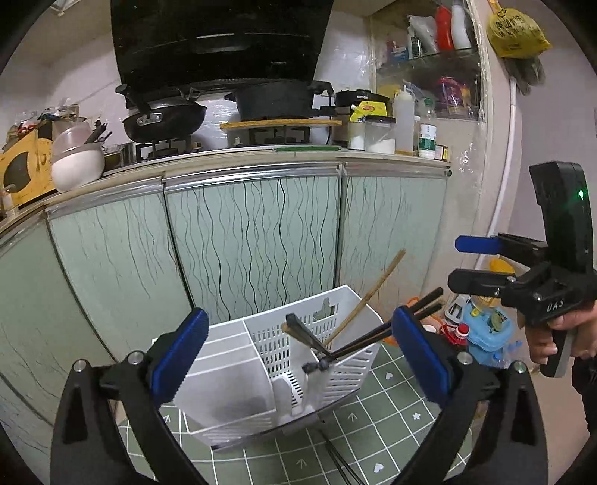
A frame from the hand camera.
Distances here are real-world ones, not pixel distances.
direct distance the point at <236, 116>–the point at <478, 168>: 101.6 centimeters
depth order the point at <291, 251> vs the point at <236, 116> - farther: the point at <236, 116>
farther from lens, the point at <243, 339> or the point at <188, 174>: the point at <188, 174>
the point at <213, 309> distance to camera: 65.5 centimeters
the point at <478, 168> distance from viewpoint: 52.4 centimeters
